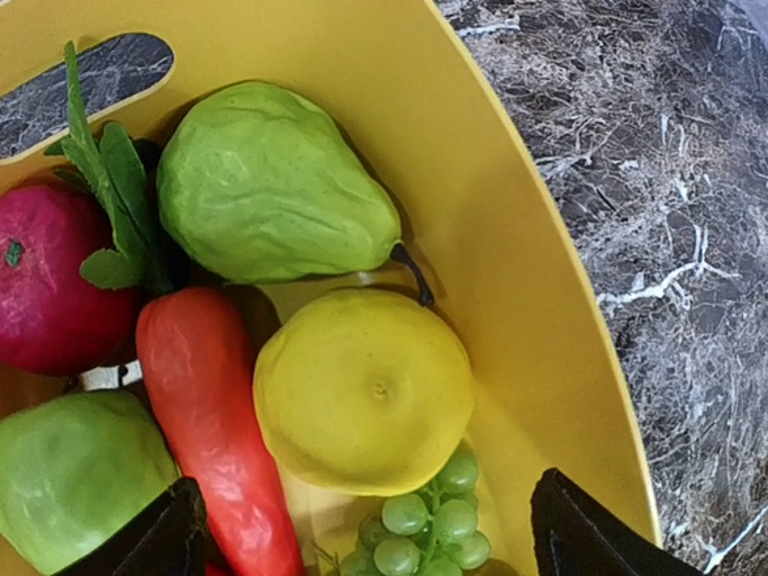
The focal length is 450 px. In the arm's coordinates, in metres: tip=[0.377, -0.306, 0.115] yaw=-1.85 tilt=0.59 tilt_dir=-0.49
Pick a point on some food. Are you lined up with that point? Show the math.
Food: pixel (364, 380)
Spot straight below the gripper: (356, 466)
Error right in the picture: about 0.003 m
Error up in the picture: about 0.026 m
Picture right, in the arm's axes = (cos(yaw), sin(yaw)) = (cos(-1.85), sin(-1.85)) = (-0.276, -0.961)
Picture up, in the arm's axes = (-sin(yaw), cos(yaw)) = (0.961, -0.276)
Move = error right * picture right + error up * picture up = 0.003 * (-0.276, -0.961) + 0.026 * (0.961, -0.276) = (0.024, -0.010) m
Target = tip + move = (0.377, -0.306) + (0.024, -0.010) = (0.401, -0.316) m
Distance to move = sqrt(0.024^2 + (-0.010)^2) = 0.026 m
Lined up (within 0.02 m)? 0.026 >= 0.02, so no
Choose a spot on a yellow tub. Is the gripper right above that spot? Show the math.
Yellow tub: pixel (329, 22)
Spot straight below the gripper: (356, 466)
Error right in the picture: about -0.009 m
Error up in the picture: about 0.126 m
Picture right, in the arm's axes = (cos(yaw), sin(yaw)) = (cos(-1.85), sin(-1.85)) = (-0.276, -0.961)
Picture up, in the arm's axes = (-sin(yaw), cos(yaw)) = (0.961, -0.276)
Move = error right * picture right + error up * picture up = -0.009 * (-0.276, -0.961) + 0.126 * (0.961, -0.276) = (0.124, -0.026) m
Target = tip + move = (0.377, -0.306) + (0.124, -0.026) = (0.501, -0.332) m
Distance to move = sqrt(0.124^2 + (-0.026)^2) = 0.127 m
Lined up (within 0.02 m)? 0.127 >= 0.02, so no
